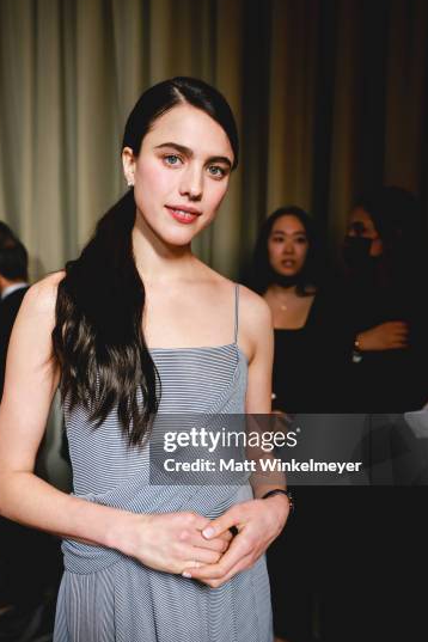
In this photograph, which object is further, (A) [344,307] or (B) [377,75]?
(B) [377,75]

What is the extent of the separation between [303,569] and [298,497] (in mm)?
288

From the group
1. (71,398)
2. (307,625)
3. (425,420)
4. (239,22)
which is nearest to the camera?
(71,398)

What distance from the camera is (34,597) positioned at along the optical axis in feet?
7.70

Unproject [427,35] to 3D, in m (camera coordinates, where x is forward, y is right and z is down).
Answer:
(3.05, 0.99, -1.33)

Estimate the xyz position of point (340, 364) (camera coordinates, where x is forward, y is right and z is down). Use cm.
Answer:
(207, 40, 14)

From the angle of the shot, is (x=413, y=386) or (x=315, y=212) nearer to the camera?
(x=413, y=386)

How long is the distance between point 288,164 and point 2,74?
153cm

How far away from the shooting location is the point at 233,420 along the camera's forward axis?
3.25 feet

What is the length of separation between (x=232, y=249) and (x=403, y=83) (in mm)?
1120

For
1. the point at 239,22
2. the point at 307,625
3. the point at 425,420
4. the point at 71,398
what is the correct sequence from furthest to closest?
1. the point at 239,22
2. the point at 307,625
3. the point at 425,420
4. the point at 71,398

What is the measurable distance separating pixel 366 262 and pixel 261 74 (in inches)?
58.2

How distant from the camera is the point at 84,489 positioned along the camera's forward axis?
0.93 meters

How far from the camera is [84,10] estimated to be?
10.3ft

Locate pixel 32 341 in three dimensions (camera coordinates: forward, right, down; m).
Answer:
(0.86, -0.24, 0.03)

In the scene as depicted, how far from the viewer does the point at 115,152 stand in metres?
3.27

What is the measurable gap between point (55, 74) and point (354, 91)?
1.47 m

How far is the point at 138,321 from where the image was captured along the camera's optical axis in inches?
37.4

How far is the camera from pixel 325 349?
2.13m

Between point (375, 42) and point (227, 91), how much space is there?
744 millimetres

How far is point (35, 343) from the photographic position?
0.87 metres

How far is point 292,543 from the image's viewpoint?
2067 mm

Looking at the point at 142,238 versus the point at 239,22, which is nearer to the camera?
the point at 142,238
